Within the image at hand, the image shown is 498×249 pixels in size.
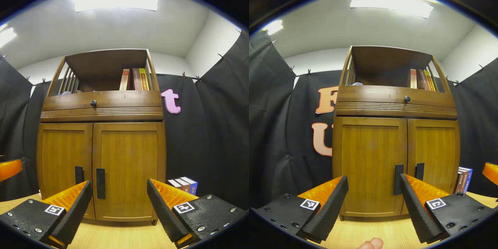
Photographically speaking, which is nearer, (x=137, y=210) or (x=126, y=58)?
(x=137, y=210)

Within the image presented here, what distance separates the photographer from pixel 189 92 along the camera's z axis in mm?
1057

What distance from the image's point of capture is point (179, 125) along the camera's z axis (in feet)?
3.177

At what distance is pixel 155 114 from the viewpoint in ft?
1.536

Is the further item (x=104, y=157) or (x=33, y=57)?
(x=33, y=57)

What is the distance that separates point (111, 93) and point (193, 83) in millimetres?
1114

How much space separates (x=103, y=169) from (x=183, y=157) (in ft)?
2.600

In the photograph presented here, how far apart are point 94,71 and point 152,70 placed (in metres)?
0.529

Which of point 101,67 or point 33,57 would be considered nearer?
point 101,67

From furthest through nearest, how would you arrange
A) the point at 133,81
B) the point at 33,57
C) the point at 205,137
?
the point at 33,57 → the point at 205,137 → the point at 133,81

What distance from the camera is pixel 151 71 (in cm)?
56.4

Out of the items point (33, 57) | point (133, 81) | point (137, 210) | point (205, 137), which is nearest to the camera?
point (137, 210)

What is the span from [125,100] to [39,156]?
0.502m

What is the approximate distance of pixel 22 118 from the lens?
35.19 inches

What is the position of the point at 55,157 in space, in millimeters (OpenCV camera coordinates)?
(-299, 163, 421)

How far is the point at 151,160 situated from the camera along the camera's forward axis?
41.7cm

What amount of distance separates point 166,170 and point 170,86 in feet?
3.048

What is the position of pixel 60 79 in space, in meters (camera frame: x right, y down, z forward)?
(-0.718, -0.590, 1.084)

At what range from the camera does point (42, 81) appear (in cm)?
111.2

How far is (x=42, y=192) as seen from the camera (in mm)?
368

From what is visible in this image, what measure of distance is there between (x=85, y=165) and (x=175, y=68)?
2114mm

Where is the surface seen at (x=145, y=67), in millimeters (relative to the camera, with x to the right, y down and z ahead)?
(160, -472, 743)

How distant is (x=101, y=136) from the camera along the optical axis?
17.75 inches
